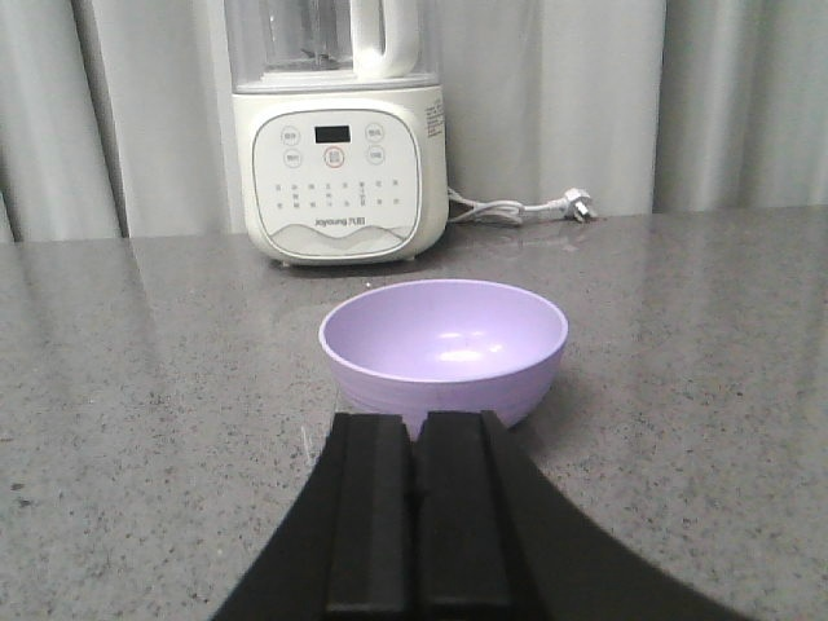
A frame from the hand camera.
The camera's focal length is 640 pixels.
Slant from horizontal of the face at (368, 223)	87°
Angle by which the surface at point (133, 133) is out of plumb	1°
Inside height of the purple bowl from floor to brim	0.044 metres
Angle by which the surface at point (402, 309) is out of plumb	32°
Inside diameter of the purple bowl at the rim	0.129 metres
